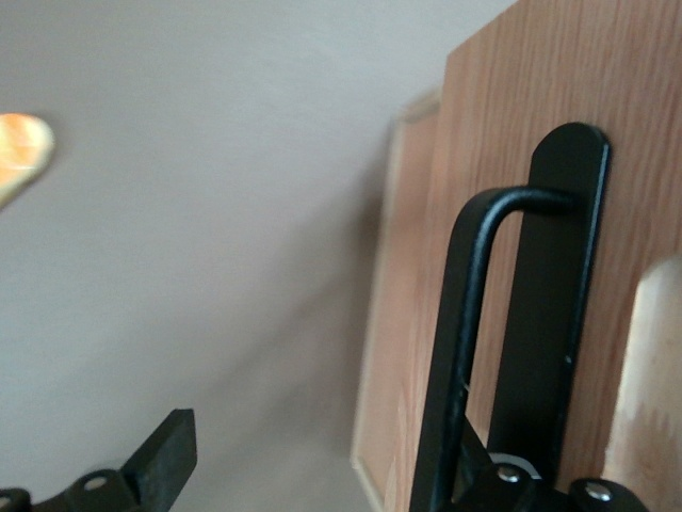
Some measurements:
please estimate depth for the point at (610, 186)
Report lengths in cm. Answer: 12.1 centimeters
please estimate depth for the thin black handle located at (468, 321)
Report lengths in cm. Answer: 11.1 centimeters
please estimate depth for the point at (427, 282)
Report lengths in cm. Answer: 21.1 centimeters
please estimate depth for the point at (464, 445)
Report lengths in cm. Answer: 11.8 centimeters
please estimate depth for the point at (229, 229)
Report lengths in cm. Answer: 32.3 centimeters
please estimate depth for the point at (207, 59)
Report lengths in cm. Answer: 30.4 centimeters
